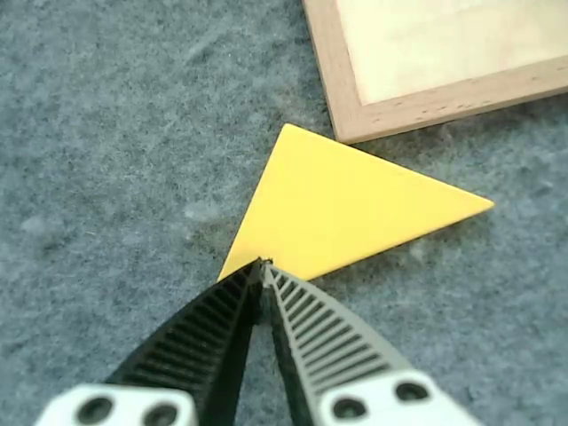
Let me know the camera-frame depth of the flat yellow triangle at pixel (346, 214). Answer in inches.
4.7 in
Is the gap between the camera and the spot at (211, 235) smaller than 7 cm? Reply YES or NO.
NO
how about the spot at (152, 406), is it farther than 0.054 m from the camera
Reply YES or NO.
YES
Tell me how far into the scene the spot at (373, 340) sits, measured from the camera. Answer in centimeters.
8.9 cm
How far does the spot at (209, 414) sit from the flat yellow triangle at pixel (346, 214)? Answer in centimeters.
6.5 cm
